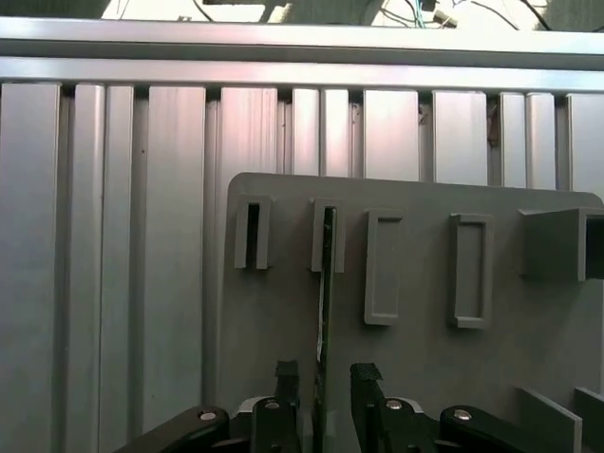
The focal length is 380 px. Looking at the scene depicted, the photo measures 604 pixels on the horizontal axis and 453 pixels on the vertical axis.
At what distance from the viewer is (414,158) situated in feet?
0.690

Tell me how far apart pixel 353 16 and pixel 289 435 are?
1181mm

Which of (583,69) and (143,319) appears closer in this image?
(143,319)

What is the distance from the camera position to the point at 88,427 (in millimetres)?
196

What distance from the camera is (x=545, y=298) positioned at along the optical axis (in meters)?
0.202

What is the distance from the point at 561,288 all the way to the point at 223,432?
0.634ft

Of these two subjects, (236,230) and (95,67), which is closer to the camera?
(236,230)

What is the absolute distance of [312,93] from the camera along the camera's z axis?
211 millimetres

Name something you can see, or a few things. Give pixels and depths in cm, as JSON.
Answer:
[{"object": "grey tray", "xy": [274, 313], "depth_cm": 19.6}]

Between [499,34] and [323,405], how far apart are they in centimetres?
22.6

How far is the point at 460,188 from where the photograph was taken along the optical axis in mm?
204

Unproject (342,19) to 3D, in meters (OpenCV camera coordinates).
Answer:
(0.114, -0.587, 1.068)

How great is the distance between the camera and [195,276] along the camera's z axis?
0.666ft

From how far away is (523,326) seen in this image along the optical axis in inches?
7.91

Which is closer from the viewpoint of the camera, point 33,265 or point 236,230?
point 236,230

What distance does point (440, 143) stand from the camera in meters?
0.212

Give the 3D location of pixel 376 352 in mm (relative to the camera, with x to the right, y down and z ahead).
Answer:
(39, 67, 197)

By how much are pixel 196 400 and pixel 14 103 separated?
7.46 inches
